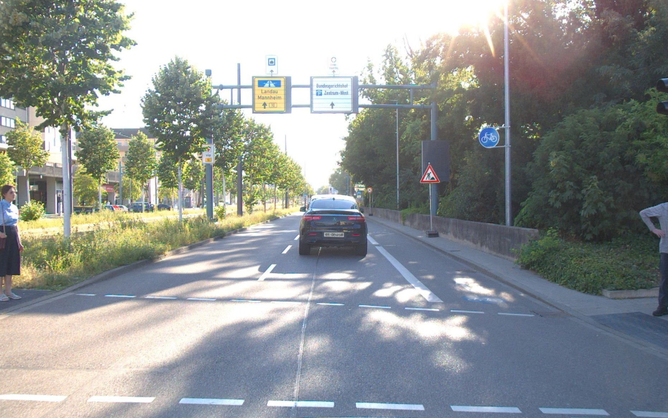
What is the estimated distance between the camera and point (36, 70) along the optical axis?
11640 millimetres

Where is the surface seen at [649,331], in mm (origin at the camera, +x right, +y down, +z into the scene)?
(4069, 1501, 7405)

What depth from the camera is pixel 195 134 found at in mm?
22344

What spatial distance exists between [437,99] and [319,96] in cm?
567

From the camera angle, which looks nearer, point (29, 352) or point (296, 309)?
point (29, 352)

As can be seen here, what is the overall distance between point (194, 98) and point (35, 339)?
16.6 m

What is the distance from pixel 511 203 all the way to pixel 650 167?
7.21 meters

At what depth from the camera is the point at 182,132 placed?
73.5 feet

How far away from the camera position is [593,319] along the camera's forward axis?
327 inches

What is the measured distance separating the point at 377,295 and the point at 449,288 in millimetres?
1850

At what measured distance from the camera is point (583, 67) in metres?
17.6

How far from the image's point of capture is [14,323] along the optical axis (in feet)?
24.2

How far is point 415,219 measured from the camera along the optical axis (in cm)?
3104

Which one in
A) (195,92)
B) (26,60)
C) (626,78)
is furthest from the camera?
(195,92)

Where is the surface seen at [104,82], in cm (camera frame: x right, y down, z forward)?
(-491, -258, 1230)

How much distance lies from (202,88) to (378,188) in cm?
4202

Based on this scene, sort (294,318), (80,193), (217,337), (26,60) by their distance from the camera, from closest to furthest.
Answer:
(217,337)
(294,318)
(26,60)
(80,193)

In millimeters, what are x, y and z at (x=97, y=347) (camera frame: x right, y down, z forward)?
(-2520, 1411, 6154)

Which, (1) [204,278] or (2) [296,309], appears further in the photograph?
(1) [204,278]

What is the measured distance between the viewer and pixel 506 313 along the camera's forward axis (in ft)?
28.5

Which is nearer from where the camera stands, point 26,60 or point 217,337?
point 217,337

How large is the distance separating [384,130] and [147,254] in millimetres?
33177

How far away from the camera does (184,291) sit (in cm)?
1021
